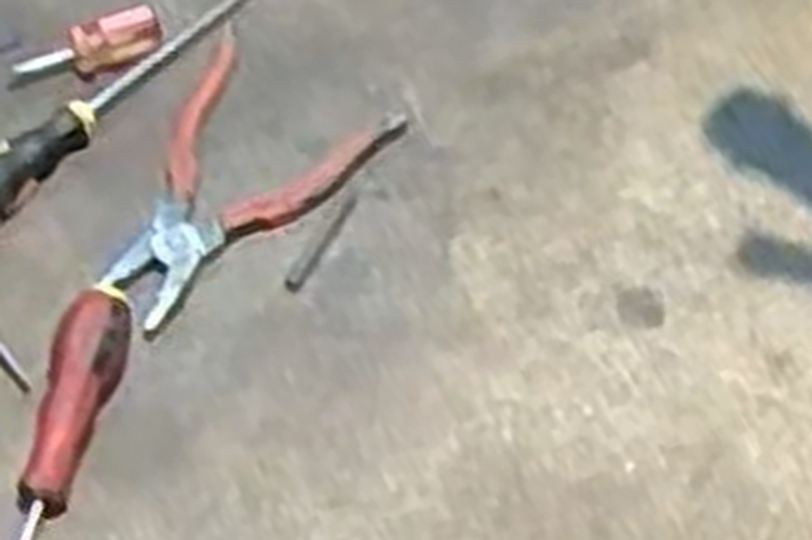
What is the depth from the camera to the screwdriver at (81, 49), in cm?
92.2
